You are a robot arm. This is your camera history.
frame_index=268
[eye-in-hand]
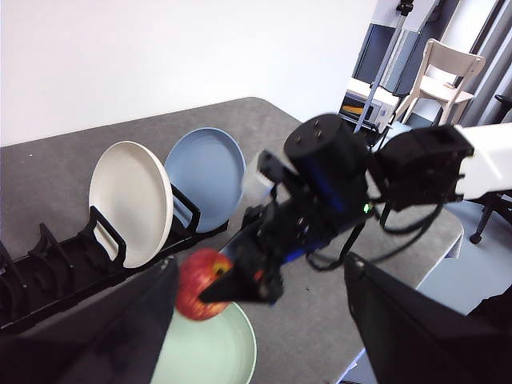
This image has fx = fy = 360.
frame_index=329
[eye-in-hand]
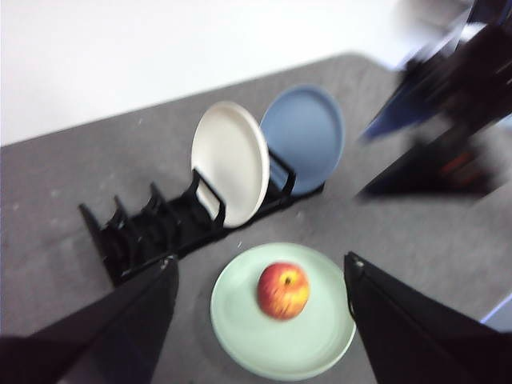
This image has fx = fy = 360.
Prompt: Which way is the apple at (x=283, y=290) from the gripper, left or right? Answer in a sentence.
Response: For the apple at (x=283, y=290), it's right.

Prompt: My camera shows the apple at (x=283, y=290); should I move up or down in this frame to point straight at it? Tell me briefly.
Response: In the picture, down.

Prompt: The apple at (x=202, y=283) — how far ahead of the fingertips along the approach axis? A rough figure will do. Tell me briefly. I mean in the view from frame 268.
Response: Approximately 0.21 m.

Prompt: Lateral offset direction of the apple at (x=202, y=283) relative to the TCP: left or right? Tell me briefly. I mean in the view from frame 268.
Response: Looks like left.

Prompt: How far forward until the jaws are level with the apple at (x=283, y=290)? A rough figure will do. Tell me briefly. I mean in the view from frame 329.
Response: 0.29 m or so.

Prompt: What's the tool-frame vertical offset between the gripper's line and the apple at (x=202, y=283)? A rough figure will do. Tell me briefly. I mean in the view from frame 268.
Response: Roughly 0.15 m down.

